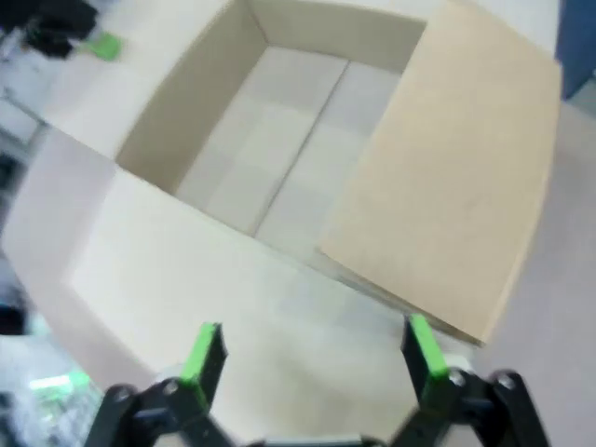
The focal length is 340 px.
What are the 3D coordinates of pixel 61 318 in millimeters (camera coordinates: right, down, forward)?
(-355, 129, 398)

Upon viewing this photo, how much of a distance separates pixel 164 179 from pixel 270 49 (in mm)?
222

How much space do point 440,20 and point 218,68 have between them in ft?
0.840

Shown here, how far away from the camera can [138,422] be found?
8.2cm

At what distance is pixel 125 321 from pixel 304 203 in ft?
0.668

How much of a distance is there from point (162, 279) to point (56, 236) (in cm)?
34.0

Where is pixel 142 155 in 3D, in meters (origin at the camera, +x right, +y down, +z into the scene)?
(-0.168, -0.080, 0.323)

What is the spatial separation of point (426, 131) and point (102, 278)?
0.290 metres

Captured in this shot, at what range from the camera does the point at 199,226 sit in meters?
0.251

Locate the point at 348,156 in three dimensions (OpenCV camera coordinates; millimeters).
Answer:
(47, -76, 340)

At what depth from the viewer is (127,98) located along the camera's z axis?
0.300 metres

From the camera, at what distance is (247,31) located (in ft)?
1.191

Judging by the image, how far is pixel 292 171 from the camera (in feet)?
1.152

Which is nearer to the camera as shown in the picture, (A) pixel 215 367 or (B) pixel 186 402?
(B) pixel 186 402

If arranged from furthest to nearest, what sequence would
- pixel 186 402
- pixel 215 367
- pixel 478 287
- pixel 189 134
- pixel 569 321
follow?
pixel 189 134 → pixel 569 321 → pixel 478 287 → pixel 215 367 → pixel 186 402

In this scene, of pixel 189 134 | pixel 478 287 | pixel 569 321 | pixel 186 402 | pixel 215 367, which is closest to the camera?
pixel 186 402

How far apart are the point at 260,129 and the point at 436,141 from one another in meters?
0.236

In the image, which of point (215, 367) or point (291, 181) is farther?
point (291, 181)

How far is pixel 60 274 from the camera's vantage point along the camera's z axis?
417 mm

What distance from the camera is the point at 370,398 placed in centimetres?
19.1

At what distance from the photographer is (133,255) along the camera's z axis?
0.871 feet

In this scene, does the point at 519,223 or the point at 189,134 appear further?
the point at 189,134

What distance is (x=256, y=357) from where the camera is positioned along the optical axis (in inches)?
8.50
